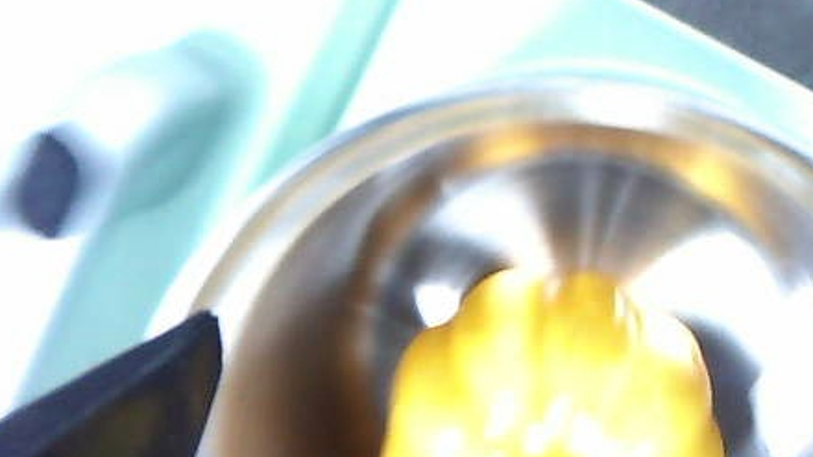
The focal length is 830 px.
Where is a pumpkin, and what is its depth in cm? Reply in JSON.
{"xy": [553, 433], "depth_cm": 17.3}
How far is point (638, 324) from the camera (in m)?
0.182
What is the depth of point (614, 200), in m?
0.181
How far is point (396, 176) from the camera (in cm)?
16.8
